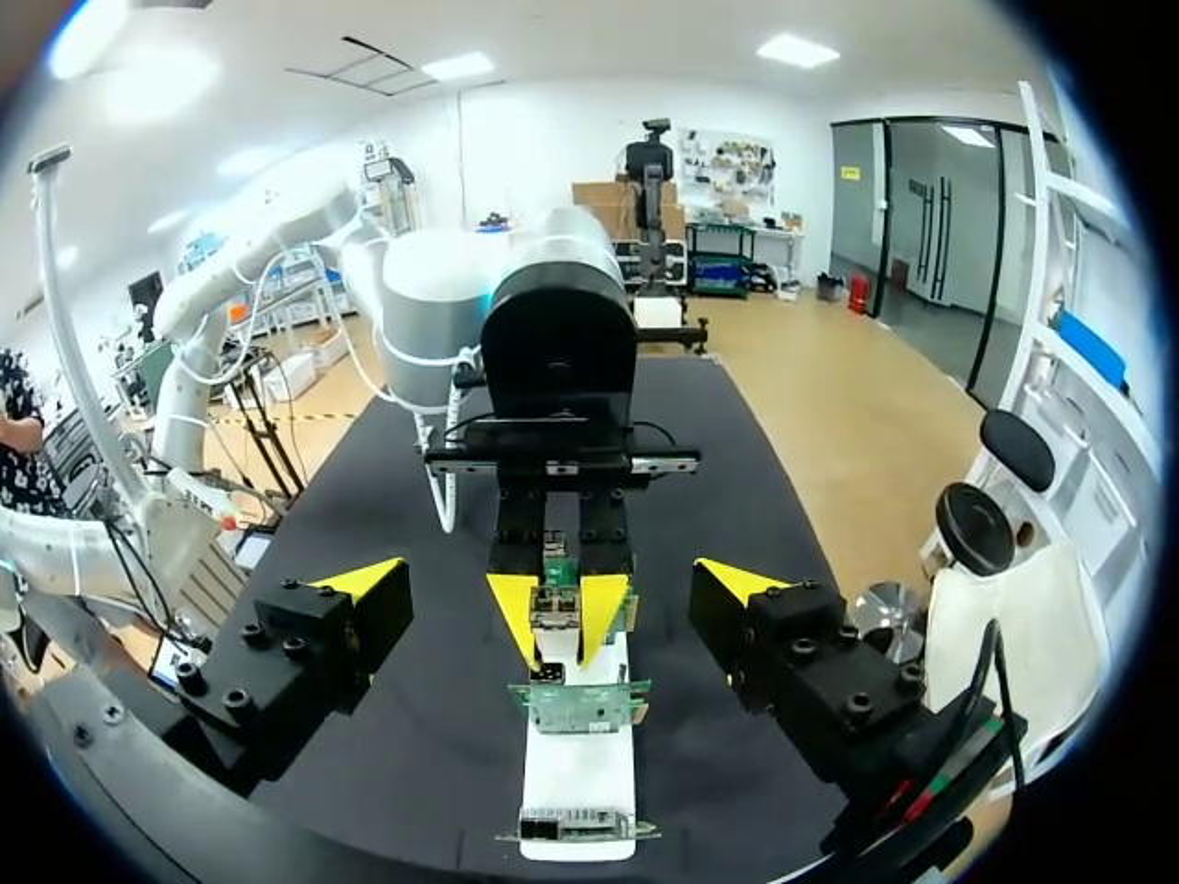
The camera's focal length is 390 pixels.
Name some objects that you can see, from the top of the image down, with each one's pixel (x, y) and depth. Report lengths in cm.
1. cardboard box: [605, 192], 288.7 cm
2. red fire extinguisher: [859, 290], 301.4 cm

